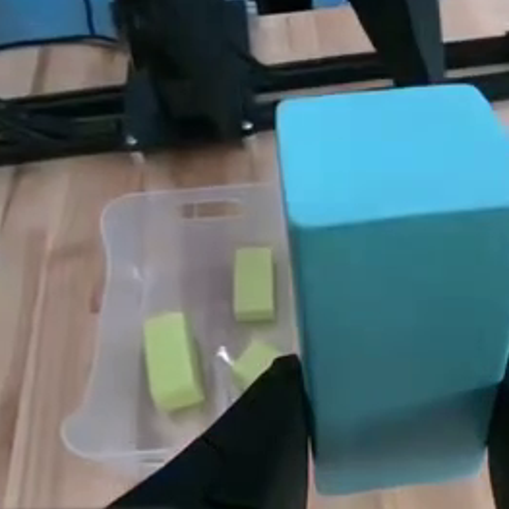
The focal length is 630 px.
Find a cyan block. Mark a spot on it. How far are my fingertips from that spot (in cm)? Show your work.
Where the fingertips would meet: pixel (393, 381), depth ≈ 10.9 cm
Cyan block: pixel (411, 192), depth ≈ 7.4 cm
Forward = object depth - fingertip depth = 7.4 - 10.9 = -3.5 cm
Right of the fingertips ≈ -0.1 cm
Down from the fingertips ≈ -2.8 cm
Distance = √(forward² + right² + down²) = √((-3.5)² + (-0.1)² + (-2.8)²) = 4.5 cm
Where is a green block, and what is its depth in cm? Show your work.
Position in the image: (175, 388)
Edges: (161, 316), (179, 407)
Size in pixels = √((179 - 161)² + (407 - 316)²) = 93 px
Real size ≈ 6.6 cm
Distance from the camera = focal length · real size / size in pixels = 630 · 6.6 / 93 = 44.7 cm
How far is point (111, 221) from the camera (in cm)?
51.8
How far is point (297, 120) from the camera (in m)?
0.087
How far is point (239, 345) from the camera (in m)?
0.478
